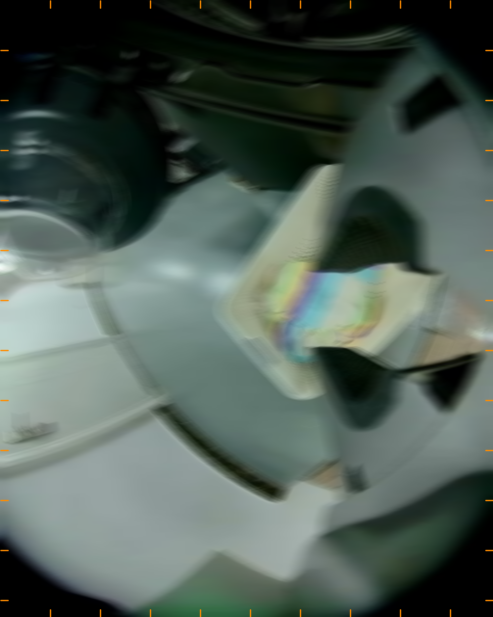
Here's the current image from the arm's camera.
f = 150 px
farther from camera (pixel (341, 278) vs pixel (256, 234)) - Pixel (256, 234)
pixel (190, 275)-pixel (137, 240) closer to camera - Pixel (190, 275)
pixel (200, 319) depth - 56.2 cm
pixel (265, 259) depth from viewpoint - 27.8 cm
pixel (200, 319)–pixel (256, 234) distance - 37.1 cm
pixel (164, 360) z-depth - 77.7 cm
